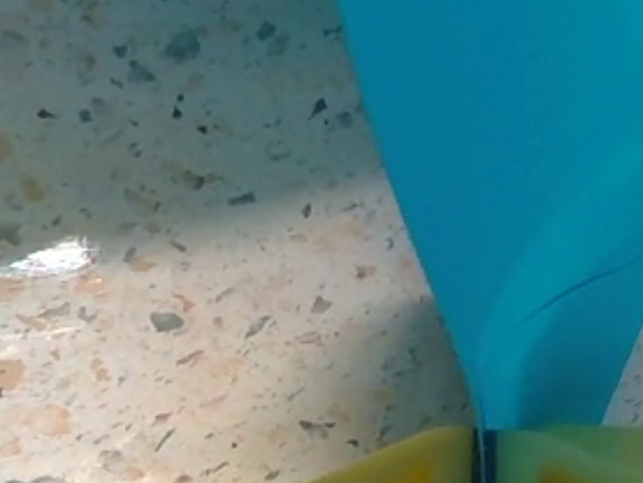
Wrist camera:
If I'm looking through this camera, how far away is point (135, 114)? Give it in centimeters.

9.8cm.

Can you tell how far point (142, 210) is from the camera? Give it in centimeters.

Somewhere near 10.5cm.

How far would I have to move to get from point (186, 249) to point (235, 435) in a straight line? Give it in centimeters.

The distance is about 3.3cm.

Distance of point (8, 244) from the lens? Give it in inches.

I'd say 3.9in.

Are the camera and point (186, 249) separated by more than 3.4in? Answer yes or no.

Yes

